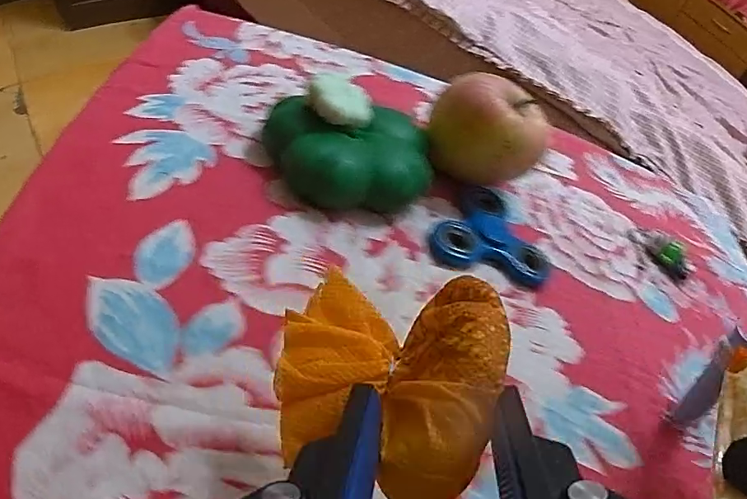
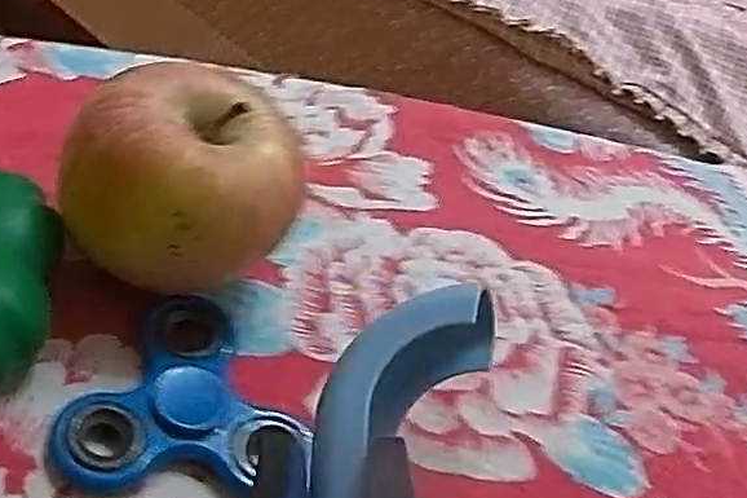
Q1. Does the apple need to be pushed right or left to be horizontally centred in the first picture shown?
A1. left

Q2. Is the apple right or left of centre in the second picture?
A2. left

